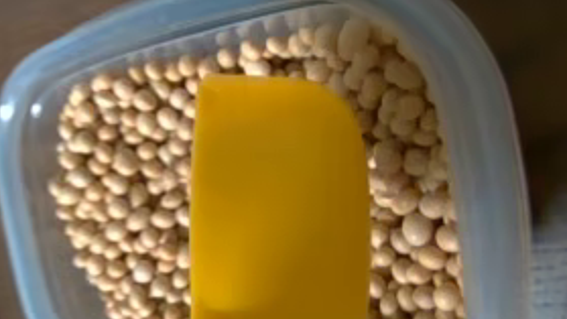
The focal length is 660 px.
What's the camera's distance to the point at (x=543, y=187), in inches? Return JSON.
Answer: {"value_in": 7.7}
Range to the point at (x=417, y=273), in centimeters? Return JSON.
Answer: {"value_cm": 16.2}
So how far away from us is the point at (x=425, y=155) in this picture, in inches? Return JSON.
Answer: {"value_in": 6.2}
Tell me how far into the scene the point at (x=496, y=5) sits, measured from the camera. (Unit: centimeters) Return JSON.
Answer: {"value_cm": 19.6}
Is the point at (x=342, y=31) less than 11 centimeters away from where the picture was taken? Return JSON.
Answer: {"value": false}
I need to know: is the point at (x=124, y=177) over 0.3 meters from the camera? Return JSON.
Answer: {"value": false}
